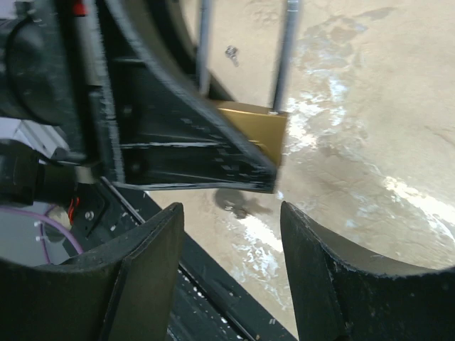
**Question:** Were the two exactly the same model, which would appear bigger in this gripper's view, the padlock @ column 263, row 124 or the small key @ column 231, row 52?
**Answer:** The padlock.

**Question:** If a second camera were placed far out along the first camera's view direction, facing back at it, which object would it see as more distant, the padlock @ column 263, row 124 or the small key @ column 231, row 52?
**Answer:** The padlock.

